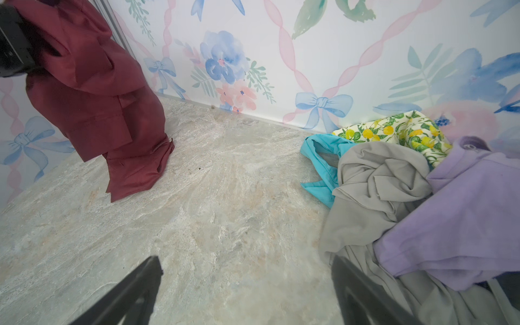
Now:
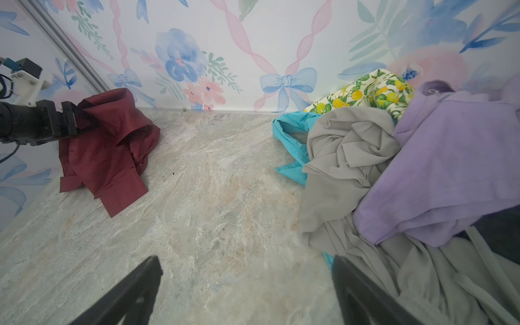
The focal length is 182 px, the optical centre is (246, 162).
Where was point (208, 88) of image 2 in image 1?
[242, 92]
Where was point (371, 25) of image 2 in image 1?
[417, 70]
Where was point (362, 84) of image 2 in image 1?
[395, 121]
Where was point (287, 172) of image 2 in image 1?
[313, 190]
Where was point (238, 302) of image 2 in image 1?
[257, 305]
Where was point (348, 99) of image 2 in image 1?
[379, 132]
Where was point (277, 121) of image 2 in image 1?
[311, 140]
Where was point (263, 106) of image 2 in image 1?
[292, 119]
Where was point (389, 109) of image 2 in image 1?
[425, 153]
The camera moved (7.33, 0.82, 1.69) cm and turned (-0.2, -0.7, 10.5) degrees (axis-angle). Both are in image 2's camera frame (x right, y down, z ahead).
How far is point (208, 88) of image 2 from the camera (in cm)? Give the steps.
Same point in image 1: (242, 92)
Lens distortion: small, but non-square pixels can throw off triangulation
Depth by eye ≈ 56.1 cm
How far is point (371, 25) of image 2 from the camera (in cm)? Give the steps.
Same point in image 1: (417, 70)
Lens distortion: small, but non-square pixels can throw off triangulation
Depth by eye ≈ 33.9 cm
